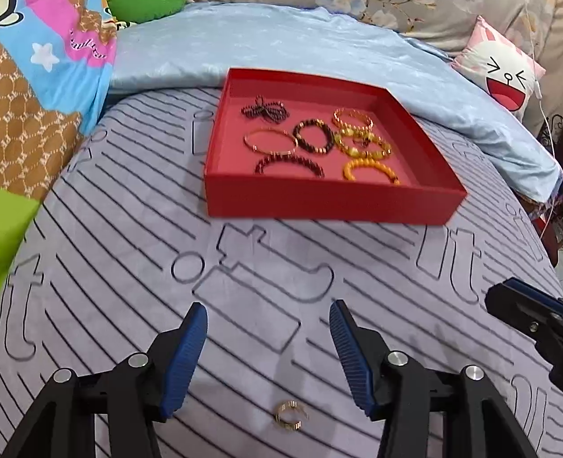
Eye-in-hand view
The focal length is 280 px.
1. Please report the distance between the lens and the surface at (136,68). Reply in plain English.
The distance between the lens and the surface at (136,68) is 342 mm.
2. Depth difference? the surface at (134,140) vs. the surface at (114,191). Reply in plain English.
How much farther the surface at (134,140) is than the surface at (114,191) from the camera: 53 mm.
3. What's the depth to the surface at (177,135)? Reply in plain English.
The distance between the lens and the surface at (177,135) is 294 mm.
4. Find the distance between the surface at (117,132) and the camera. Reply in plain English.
In this image, the depth of the surface at (117,132) is roughly 289 mm.
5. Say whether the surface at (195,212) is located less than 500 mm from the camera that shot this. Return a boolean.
True
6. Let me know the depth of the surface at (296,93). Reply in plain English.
The camera sees the surface at (296,93) at a depth of 369 mm.
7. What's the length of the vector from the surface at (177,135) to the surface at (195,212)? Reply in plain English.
The estimated distance from the surface at (195,212) to the surface at (177,135) is 127 mm.
